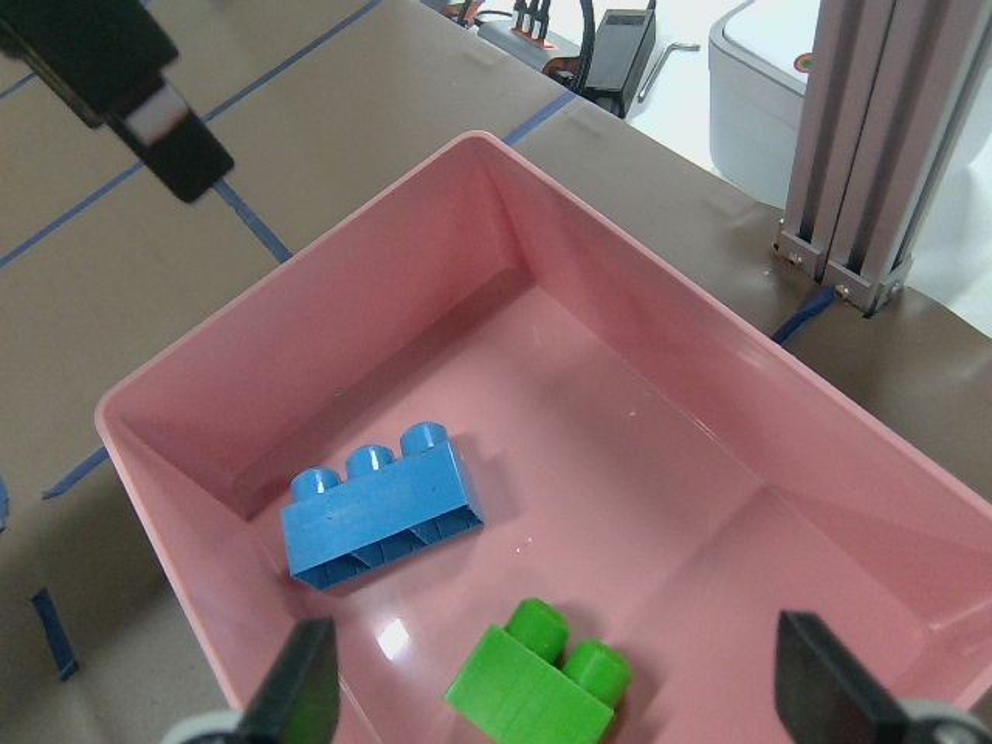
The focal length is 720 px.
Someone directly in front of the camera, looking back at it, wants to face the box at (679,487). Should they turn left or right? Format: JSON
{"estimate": "left"}

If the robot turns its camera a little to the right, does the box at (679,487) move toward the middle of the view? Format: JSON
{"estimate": "yes"}

